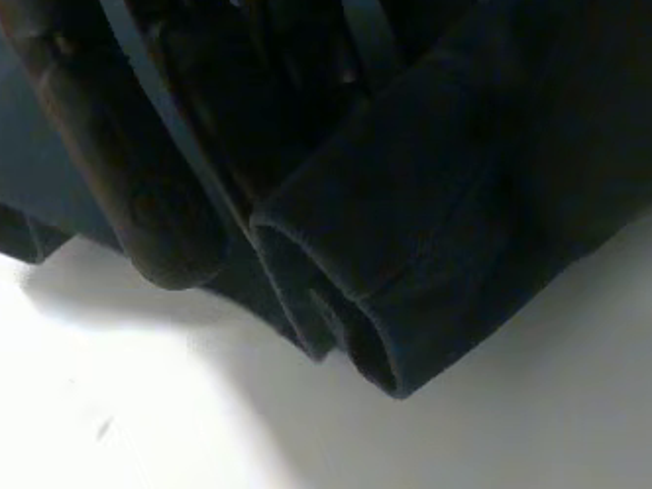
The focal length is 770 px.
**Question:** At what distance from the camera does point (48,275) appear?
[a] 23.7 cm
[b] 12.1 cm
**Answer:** [a] 23.7 cm

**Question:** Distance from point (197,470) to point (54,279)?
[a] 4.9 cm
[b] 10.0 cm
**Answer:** [b] 10.0 cm

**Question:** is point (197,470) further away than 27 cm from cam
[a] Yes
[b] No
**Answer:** [b] No

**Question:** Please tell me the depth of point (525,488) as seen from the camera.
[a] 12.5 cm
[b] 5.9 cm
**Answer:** [a] 12.5 cm

